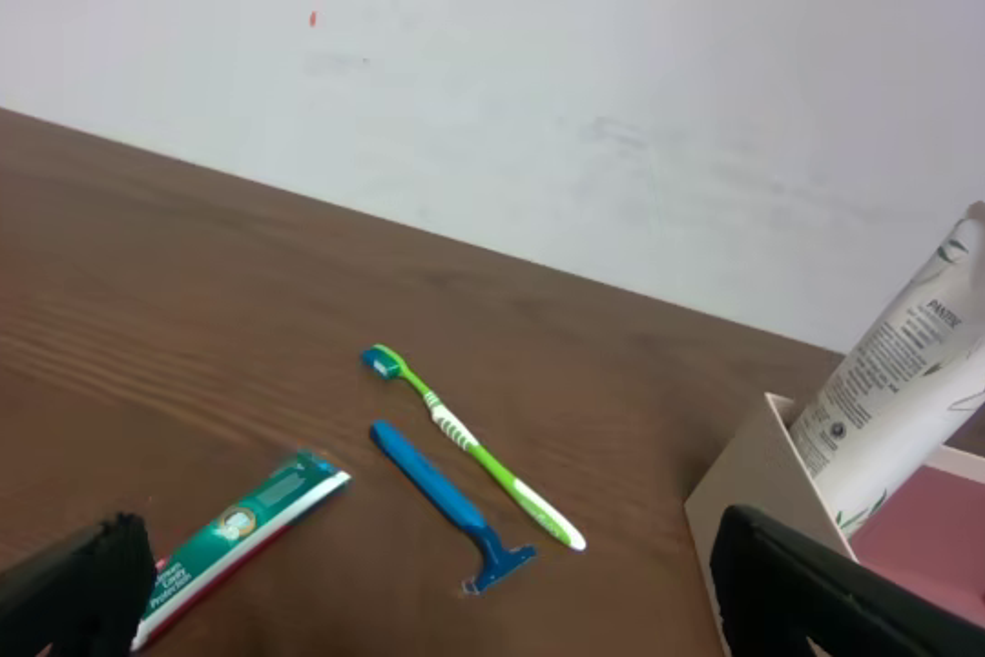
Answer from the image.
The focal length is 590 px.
Moving from the long blue handle to the teal toothpaste tube @ <307, 480>, does the horizontal pixel coordinate increase?
Options: yes | no
-> no
If the arm adds an item to the right end of the row formed by the teal toothpaste tube @ <307, 480> and the long blue handle, which one does it go next to, the teal toothpaste tube @ <307, 480> or the long blue handle?
Options: the teal toothpaste tube | the long blue handle
-> the long blue handle
Which of the white Pantene tube @ <911, 384> or the long blue handle leaves more empty space between itself and the top of the image?
Options: the long blue handle | the white Pantene tube
-> the long blue handle
Suppose the picture is rotated 270 degrees clockwise. Is the white Pantene tube @ <911, 384> then in the bottom or top half?
Options: bottom | top
-> top
Suppose the arm on whichever side of the frame is closer handles the white Pantene tube @ <911, 384>. Is that the right-side arm?
Options: yes | no
-> yes
